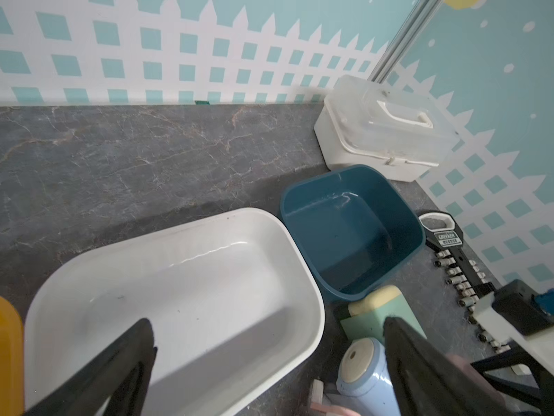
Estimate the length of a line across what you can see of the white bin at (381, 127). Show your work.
Real span ≈ 27.9 cm
Edge pixels: (319, 116), (449, 152)
Span in the image = √((449 - 319)² + (152 - 116)²) = 135 px
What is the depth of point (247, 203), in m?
0.376
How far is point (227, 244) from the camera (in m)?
0.321
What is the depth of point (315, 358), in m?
0.287
